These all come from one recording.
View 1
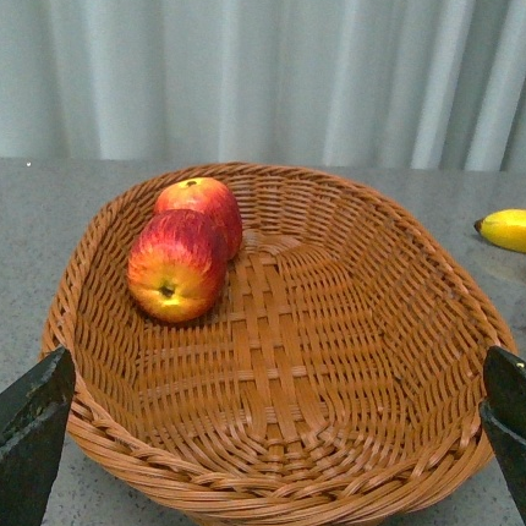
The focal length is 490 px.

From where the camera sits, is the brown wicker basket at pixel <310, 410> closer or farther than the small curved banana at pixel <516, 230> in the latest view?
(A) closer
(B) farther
A
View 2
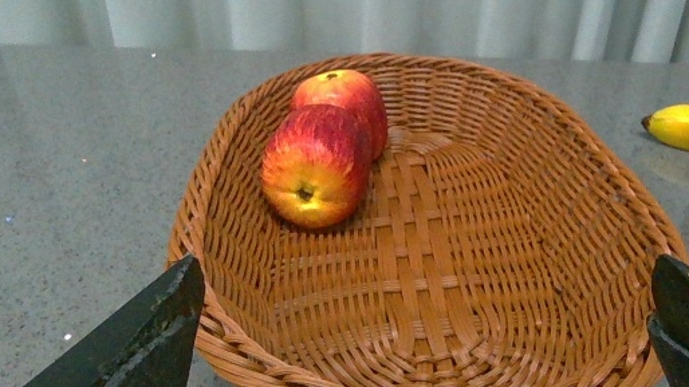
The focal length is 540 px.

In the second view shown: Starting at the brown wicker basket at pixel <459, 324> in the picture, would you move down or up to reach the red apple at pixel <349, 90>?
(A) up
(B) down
A
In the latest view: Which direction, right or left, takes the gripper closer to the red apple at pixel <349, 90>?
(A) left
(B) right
A
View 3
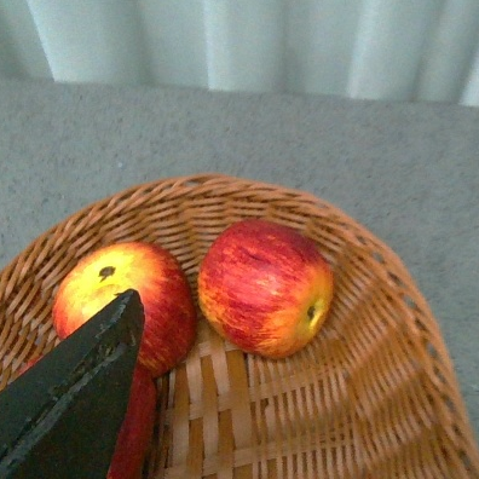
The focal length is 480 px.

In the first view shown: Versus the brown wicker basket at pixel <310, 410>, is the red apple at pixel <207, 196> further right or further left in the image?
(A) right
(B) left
B
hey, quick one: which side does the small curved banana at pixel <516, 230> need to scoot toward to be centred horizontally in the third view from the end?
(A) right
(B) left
B
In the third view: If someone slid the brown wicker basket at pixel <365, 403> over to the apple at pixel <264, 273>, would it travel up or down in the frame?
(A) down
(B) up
B
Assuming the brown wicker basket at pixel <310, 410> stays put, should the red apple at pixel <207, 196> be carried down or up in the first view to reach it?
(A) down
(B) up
A
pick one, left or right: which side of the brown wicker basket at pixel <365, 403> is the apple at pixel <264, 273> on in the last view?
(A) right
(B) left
B
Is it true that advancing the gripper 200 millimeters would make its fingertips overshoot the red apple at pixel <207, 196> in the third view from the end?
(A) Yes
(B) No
B
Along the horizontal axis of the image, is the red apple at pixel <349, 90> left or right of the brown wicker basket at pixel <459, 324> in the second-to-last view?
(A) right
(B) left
B
